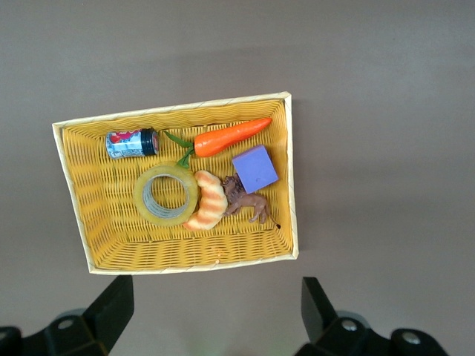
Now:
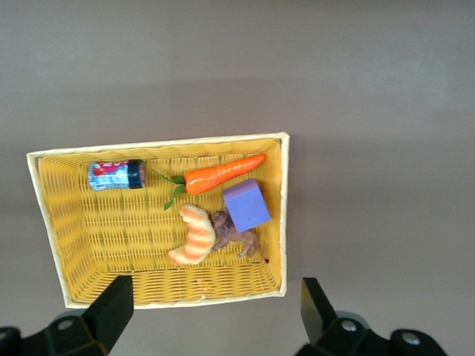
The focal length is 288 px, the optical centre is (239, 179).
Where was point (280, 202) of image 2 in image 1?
[287, 162]
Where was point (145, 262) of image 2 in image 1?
[162, 232]
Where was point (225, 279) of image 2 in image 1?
[238, 246]
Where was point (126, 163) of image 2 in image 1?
[139, 130]
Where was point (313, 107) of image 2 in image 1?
[316, 71]
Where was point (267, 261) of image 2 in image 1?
[279, 226]
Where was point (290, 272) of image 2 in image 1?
[302, 239]
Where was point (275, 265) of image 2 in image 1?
[286, 228]
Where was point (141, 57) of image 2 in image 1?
[151, 34]
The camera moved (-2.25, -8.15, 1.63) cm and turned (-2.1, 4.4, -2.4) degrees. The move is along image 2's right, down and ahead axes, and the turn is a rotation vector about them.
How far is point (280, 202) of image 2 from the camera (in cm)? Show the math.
Same point in image 1: (287, 162)
Lens distortion: small
With the camera's turn undone = (287, 162) rotated by (2.1, -4.4, 2.4) degrees = (265, 153)
Shift in y = 153 - 202 = -49 px
Pixels from centre = 153 - 179 = -26 px
Depth = (focal length · move down - pixels from centre · move ahead) / shift = (288 · (-8.15) - (-26) · 1.63) / (-49) = (-2347.2 - (-42.38)) / (-49) = -2304.82 / (-49) = 47.0 cm
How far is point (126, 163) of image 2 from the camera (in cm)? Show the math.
Same point in image 1: (139, 130)
Lens distortion: small
With the camera's turn undone = (139, 130) rotated by (2.1, -4.4, 2.4) degrees = (115, 113)
Shift in y = 113 - 163 = -50 px
Pixels from centre = 113 - 179 = -66 px
Depth = (focal length · move down - pixels from centre · move ahead) / shift = (288 · (-8.15) - (-66) · 1.63) / (-50) = (-2347.2 - (-107.58)) / (-50) = -2239.62 / (-50) = 44.8 cm
